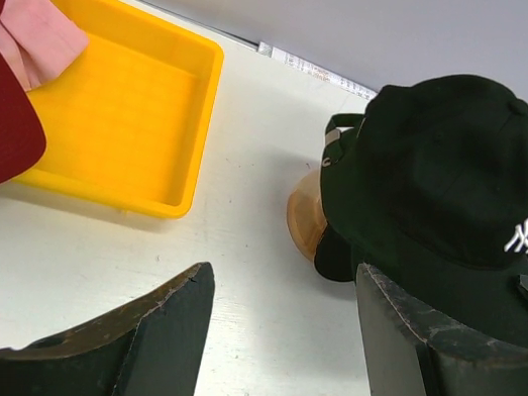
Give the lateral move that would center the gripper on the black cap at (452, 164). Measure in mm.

135 millimetres to the right

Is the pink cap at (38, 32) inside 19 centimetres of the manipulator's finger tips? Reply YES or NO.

NO

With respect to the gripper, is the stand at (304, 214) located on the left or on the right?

right

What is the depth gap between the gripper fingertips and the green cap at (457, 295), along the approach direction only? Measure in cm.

9.2 centimetres

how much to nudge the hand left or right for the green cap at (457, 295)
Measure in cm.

14.4 centimetres to the right

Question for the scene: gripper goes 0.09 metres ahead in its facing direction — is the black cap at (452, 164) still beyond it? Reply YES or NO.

YES

